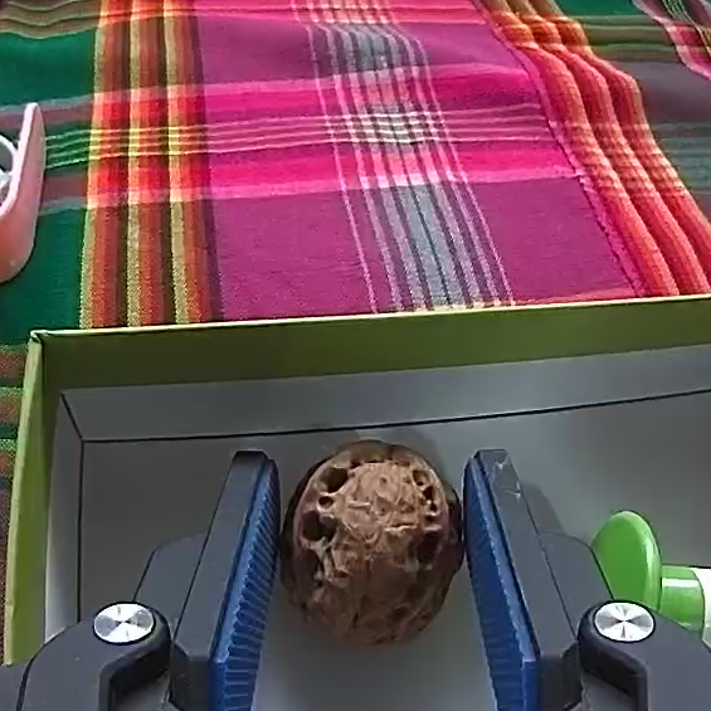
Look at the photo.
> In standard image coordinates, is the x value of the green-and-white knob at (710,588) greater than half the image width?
yes
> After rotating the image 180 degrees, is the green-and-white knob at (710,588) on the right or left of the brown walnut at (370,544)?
left
